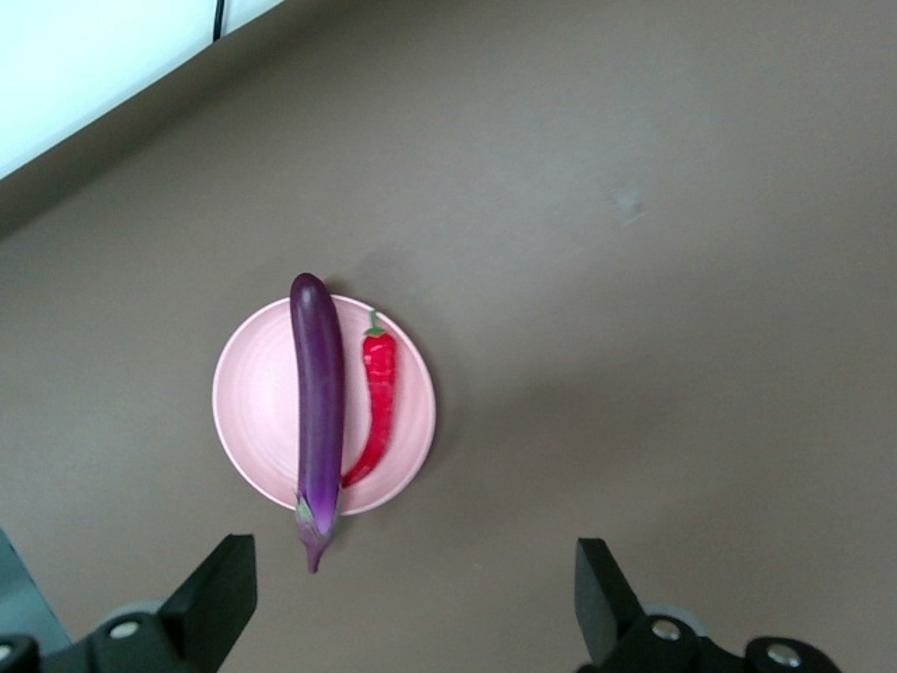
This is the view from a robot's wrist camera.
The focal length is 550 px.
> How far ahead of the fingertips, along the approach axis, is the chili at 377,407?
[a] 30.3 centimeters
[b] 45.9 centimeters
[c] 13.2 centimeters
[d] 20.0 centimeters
[a] 30.3 centimeters
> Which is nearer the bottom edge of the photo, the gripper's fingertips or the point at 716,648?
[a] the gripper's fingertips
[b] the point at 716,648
[b] the point at 716,648
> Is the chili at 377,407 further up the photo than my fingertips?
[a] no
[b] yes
[b] yes
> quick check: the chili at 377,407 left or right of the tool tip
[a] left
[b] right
[a] left
